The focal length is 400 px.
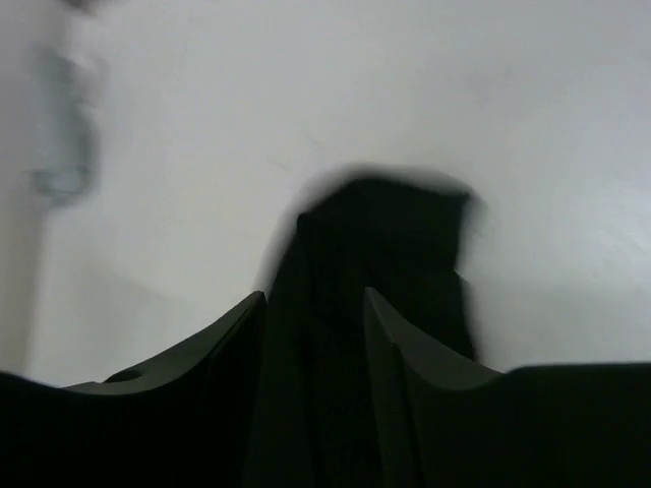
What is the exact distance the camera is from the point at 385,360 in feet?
0.344

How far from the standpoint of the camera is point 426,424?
60mm

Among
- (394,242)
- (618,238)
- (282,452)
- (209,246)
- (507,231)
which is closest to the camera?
(618,238)

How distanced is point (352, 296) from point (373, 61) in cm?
16.6

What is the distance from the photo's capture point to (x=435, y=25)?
10.13 inches

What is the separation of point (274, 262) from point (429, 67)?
179mm

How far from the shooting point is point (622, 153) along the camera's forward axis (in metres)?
0.197

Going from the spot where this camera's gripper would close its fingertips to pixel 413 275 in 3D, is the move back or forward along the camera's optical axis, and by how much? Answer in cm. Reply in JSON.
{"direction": "forward", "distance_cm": 9.8}

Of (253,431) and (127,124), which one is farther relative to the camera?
(127,124)

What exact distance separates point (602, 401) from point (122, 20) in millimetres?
616

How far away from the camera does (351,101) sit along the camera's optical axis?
0.951 ft

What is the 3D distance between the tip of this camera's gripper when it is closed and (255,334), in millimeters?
27

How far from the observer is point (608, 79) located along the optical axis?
0.202 metres

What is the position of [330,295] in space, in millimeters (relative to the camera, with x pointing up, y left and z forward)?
(-33, -2, 278)

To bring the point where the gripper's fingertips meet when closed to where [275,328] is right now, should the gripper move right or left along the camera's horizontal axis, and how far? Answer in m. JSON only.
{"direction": "left", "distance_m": 0.034}

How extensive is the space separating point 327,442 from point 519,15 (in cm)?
28.8

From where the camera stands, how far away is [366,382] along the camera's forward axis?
25.6cm

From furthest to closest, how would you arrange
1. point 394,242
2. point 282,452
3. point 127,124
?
point 127,124 > point 282,452 > point 394,242

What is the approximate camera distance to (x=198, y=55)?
0.398m

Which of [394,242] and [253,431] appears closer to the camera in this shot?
[394,242]

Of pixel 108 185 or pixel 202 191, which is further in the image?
pixel 108 185

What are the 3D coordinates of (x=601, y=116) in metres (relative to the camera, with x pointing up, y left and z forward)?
(0.067, -0.141, 0.203)

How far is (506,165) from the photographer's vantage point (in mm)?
227

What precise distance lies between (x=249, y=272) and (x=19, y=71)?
0.519m

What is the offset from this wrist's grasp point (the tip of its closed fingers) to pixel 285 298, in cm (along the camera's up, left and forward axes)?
(-1.8, 2.6, 14.7)

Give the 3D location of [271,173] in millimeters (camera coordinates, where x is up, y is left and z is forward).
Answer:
(61, 46, 329)

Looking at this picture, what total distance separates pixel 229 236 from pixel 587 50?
281mm
